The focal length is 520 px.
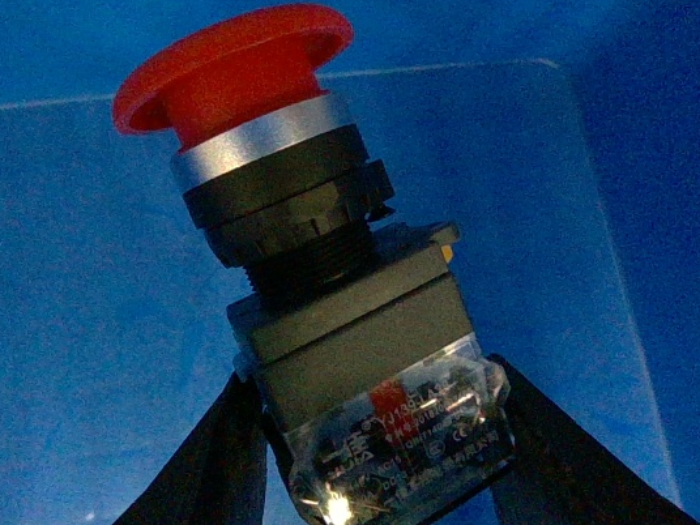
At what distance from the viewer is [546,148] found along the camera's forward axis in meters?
0.22

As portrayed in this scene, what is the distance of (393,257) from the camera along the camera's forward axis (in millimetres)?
80

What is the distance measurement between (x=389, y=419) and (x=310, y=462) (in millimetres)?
13

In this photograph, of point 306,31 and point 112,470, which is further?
point 112,470

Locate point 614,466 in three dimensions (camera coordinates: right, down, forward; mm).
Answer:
(36, 28, 72)

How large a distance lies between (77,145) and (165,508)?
16.8cm

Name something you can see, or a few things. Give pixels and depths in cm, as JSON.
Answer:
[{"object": "red button", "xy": [306, 267], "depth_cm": 7.8}, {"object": "box", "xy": [30, 329], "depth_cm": 18.0}]

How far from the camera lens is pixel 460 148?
8.28 inches

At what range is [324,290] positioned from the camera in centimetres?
7.7

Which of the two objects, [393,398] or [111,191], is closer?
[393,398]

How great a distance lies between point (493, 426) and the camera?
0.08 metres

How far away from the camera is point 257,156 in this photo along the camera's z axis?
72 mm

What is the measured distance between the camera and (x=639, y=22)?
187 millimetres

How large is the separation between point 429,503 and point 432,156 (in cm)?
15.2

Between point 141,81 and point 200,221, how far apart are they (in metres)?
0.02

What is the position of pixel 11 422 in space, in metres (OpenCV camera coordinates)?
(-0.116, 0.055, 0.173)

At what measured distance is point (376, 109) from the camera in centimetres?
20.9
